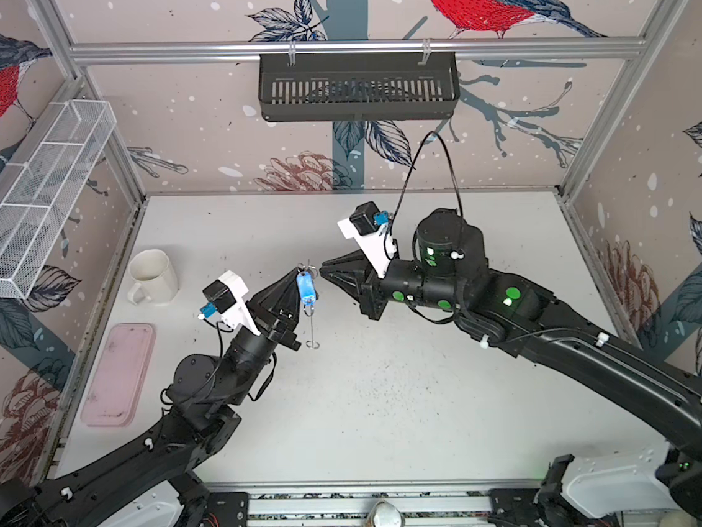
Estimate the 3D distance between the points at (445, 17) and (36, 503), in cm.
102.0
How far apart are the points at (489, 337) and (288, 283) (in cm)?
28.1
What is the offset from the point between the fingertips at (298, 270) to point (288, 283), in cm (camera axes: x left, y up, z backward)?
1.3, -1.8, 1.6
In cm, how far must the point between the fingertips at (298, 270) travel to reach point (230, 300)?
12.1
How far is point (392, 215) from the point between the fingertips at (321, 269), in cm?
15.3
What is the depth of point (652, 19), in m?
0.911
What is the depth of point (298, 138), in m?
1.169
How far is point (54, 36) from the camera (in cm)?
92.2
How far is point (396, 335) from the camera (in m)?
0.970
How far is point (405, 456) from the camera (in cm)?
81.6
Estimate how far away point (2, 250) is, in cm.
73.1
